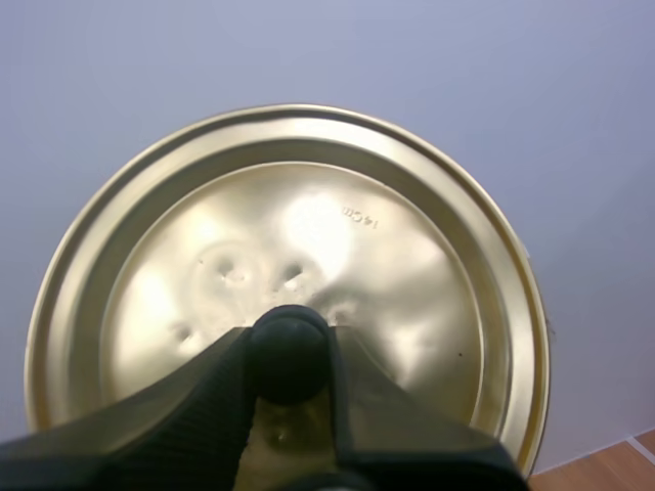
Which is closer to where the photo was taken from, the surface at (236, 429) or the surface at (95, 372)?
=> surface at (236, 429)
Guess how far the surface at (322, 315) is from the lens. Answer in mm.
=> 139
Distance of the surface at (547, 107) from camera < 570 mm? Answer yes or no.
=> yes
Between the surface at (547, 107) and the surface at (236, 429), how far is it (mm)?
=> 357
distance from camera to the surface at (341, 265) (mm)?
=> 142
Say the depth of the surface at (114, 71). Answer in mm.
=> 255
